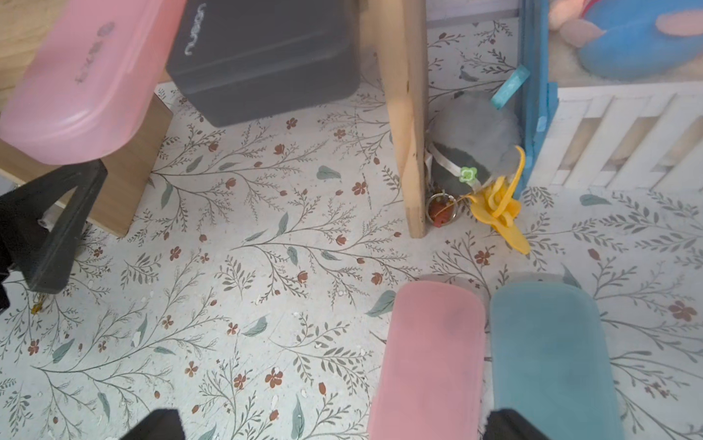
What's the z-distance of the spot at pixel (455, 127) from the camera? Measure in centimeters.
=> roughly 27.6 centimeters
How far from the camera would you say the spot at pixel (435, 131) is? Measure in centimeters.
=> roughly 28.9 centimeters
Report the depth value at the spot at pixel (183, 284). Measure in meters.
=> roughly 0.367 meters
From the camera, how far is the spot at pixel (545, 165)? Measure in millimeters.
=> roughly 296 millimeters
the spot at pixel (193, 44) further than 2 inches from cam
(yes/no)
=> yes
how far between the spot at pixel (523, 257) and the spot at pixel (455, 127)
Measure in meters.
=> roughly 0.122 meters
